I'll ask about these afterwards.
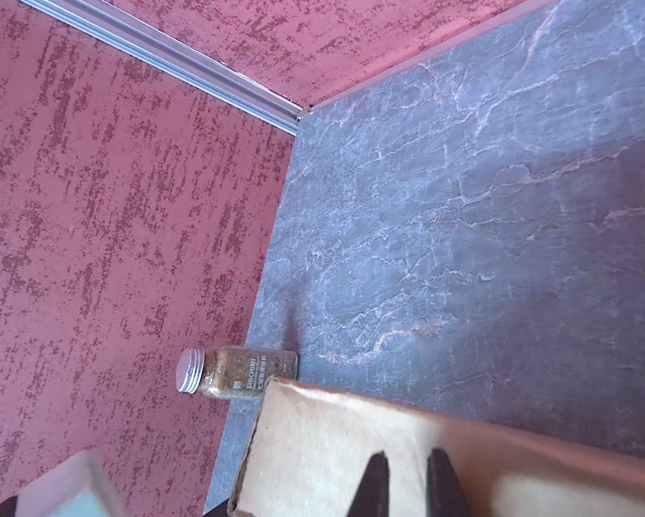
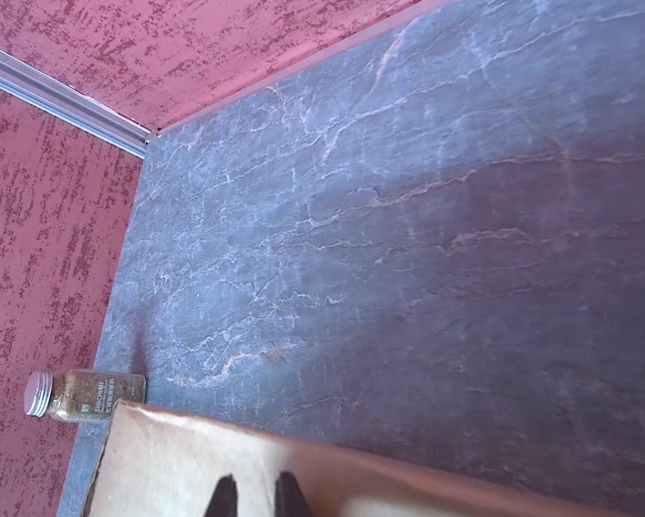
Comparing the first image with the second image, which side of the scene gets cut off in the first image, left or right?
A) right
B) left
A
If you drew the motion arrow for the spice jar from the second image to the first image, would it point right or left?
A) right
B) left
A
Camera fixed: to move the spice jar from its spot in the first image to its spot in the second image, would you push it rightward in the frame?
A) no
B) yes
A
